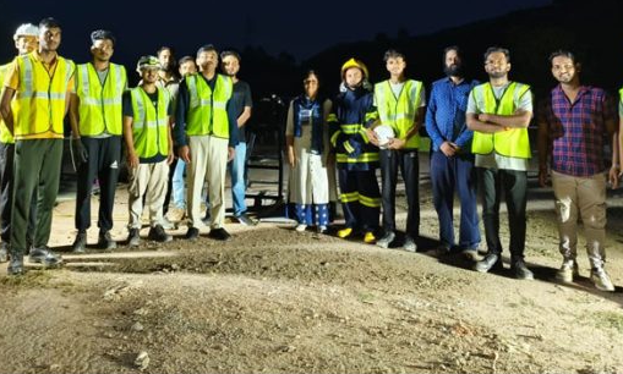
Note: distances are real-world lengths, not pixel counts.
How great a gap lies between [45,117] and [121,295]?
1.73 metres

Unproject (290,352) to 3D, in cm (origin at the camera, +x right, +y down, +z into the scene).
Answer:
(-13, 98, 357)

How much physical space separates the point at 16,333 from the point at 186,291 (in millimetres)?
1189

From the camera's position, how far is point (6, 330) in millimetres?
3729

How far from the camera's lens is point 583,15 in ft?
74.5

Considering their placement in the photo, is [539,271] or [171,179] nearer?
[539,271]

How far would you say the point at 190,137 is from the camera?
6362 mm

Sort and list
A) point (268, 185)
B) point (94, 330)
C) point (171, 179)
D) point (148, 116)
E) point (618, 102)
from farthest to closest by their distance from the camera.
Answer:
1. point (268, 185)
2. point (171, 179)
3. point (148, 116)
4. point (618, 102)
5. point (94, 330)

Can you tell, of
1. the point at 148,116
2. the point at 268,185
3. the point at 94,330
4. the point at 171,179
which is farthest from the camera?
the point at 268,185

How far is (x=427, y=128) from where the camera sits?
5982 mm

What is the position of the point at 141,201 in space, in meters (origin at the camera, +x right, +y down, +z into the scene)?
(-1.81, 0.15, 6.27)

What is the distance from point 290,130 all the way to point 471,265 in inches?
105

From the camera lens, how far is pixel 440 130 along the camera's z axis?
19.5 feet

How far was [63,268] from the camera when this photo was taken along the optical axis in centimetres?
516

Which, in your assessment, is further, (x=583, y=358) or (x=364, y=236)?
(x=364, y=236)

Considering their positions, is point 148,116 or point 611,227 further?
point 611,227

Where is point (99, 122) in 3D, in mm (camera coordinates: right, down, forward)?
(-2077, -630, 5733)

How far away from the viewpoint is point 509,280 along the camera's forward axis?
5.29 m

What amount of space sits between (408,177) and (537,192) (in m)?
5.24

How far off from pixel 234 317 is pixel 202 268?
1392mm

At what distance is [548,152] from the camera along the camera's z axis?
542 cm

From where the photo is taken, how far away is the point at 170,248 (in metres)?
6.07

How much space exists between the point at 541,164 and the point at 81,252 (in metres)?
4.42
